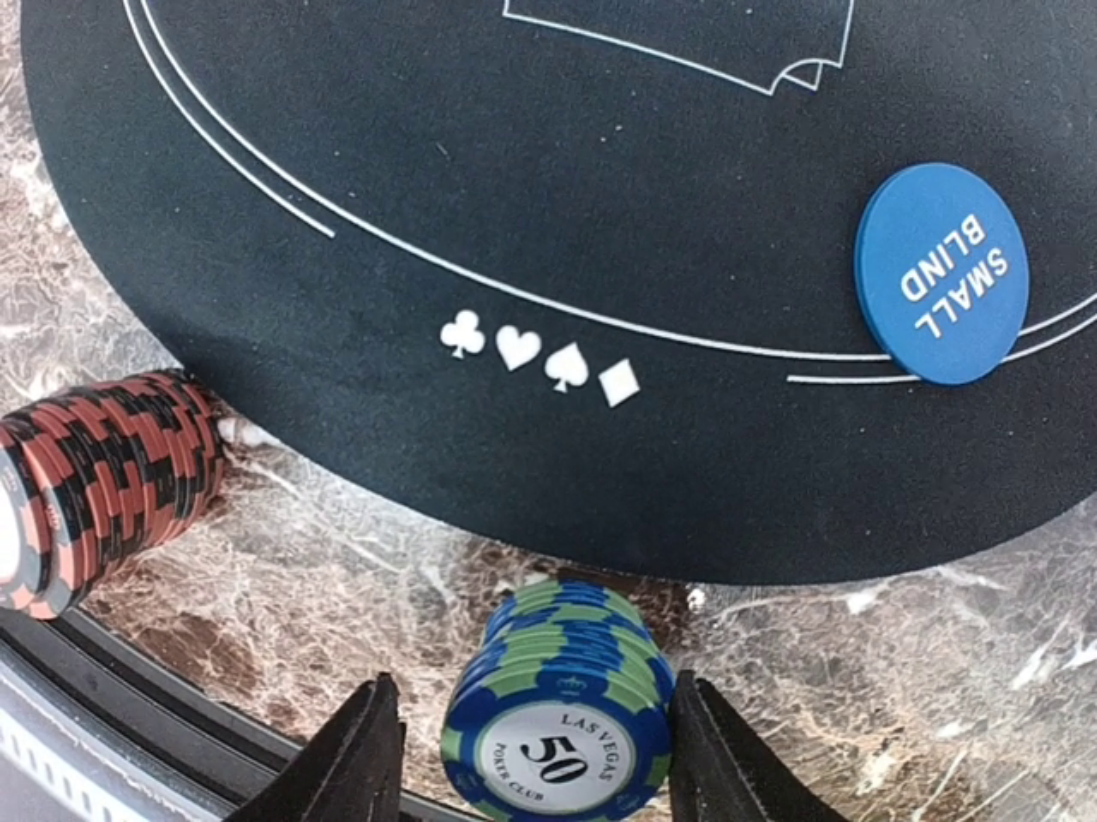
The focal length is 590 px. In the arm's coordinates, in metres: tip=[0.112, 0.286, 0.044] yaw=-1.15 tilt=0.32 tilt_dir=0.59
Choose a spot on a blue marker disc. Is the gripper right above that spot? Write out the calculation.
Blue marker disc: at (943, 257)
Going straight down, the gripper lands at: (535, 710)
Error right in the picture ≈ 0.086 m
Error up in the picture ≈ 0.083 m
Picture right, in the arm's axes = (cos(yaw), sin(yaw)) = (cos(-1.15), sin(-1.15)) = (0.408, -0.913)
Picture up, in the arm's axes = (-sin(yaw), cos(yaw)) = (0.913, 0.408)
Move = error right × picture right + error up × picture up = 0.086 × (0.408, -0.913) + 0.083 × (0.913, 0.408) = (0.111, -0.045) m
Target = tip + move = (0.112, 0.286) + (0.111, -0.045) = (0.223, 0.241) m
Distance to move = √(0.111² + (-0.045)²) = 0.120 m
Lined up (within 0.02 m)? 0.120 ≥ 0.02, so no
